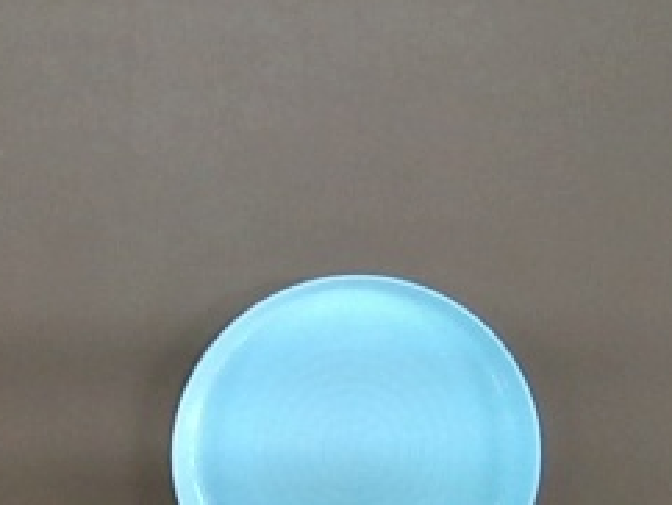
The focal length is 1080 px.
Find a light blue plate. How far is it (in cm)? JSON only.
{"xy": [356, 423], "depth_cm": 55.2}
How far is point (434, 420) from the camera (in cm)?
55.2
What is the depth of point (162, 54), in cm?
54.6
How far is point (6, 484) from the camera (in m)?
0.564
